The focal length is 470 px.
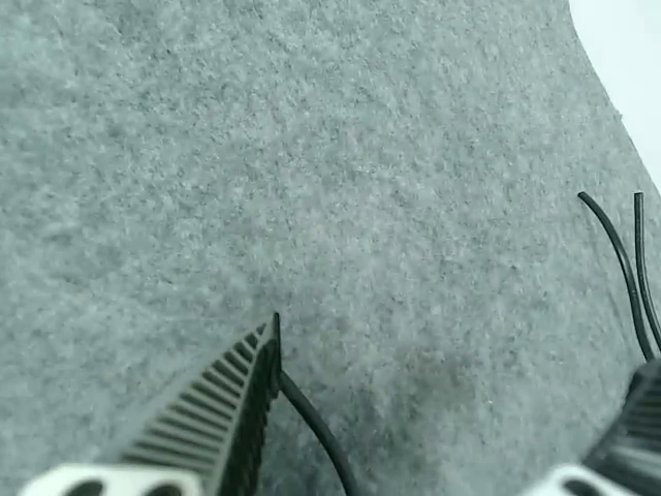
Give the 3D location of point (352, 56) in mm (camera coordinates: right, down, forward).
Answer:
(11, -91, 220)

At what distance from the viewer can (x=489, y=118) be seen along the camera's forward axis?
272 millimetres

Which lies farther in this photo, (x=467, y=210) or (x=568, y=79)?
(x=568, y=79)

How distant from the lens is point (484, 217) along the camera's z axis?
0.814ft

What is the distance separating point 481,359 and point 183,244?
14.8 centimetres

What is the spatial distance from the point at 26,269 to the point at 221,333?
0.196 ft

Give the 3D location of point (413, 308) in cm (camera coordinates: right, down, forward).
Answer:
(3.7, 2.6, 20.5)

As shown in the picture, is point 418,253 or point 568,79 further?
point 568,79

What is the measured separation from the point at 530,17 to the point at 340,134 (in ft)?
0.730

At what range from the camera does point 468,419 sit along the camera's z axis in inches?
8.19

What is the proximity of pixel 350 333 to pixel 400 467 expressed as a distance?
5.5 centimetres

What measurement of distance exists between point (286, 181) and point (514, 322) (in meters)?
0.142

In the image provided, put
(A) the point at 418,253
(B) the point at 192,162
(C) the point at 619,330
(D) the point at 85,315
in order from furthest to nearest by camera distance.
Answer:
(C) the point at 619,330, (A) the point at 418,253, (B) the point at 192,162, (D) the point at 85,315

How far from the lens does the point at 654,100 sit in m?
0.366

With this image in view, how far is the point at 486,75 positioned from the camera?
0.282 m

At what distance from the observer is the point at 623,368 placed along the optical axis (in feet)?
0.952

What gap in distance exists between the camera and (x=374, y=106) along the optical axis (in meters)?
0.220

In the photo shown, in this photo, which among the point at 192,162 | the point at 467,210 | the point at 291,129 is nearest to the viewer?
the point at 192,162

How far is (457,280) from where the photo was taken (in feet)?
0.738

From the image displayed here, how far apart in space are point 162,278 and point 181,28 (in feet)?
0.310

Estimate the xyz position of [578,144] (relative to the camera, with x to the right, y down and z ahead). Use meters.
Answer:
(0.176, -0.074, 0.328)

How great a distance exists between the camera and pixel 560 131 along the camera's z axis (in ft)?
1.044

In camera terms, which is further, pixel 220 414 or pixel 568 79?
pixel 568 79
